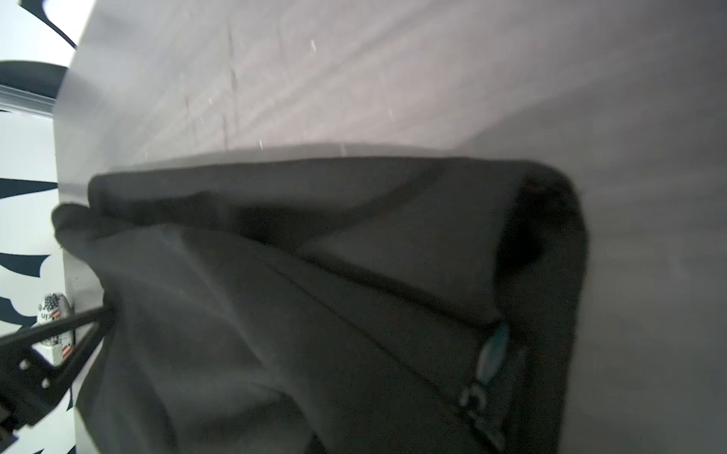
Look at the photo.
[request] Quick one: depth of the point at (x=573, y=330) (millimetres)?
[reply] 64 millimetres
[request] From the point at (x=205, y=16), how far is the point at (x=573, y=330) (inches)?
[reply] 9.3 inches
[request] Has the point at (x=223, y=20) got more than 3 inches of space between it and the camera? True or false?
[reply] True
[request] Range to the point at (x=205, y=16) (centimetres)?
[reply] 16.4 centimetres
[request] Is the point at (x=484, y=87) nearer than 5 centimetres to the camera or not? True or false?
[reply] False
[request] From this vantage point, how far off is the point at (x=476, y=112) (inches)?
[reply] 3.0 inches
